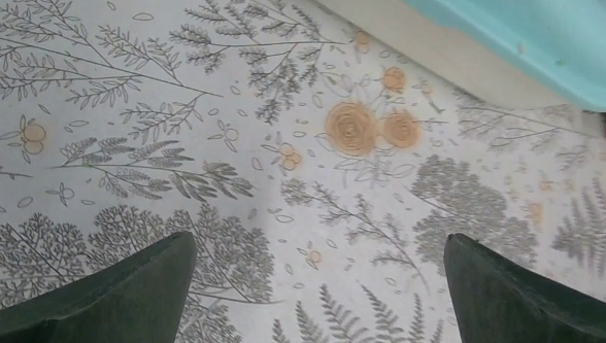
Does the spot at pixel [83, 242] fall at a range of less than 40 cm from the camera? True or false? True.
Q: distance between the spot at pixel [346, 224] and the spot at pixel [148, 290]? 19.7 cm.
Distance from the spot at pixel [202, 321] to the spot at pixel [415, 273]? 14.9 cm.
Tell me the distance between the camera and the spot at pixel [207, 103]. 28.0 cm.
